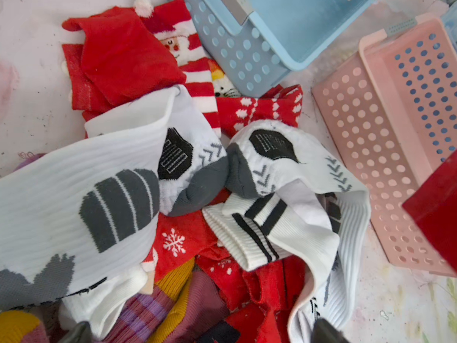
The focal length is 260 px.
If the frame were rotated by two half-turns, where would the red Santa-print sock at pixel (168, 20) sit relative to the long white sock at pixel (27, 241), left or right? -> right
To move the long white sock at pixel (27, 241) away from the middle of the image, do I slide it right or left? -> left
